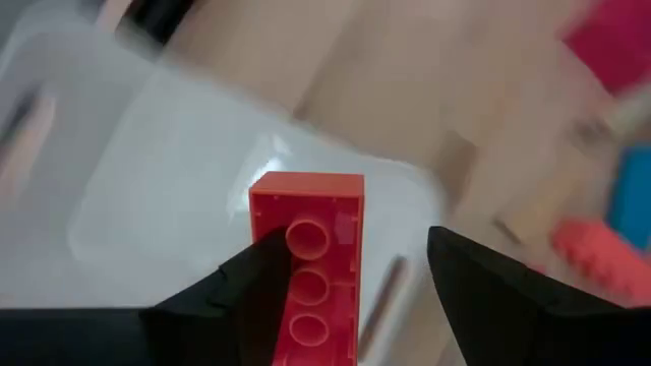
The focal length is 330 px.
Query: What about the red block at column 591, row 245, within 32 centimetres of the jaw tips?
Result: Yes
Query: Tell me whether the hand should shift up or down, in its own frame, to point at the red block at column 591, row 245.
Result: Down
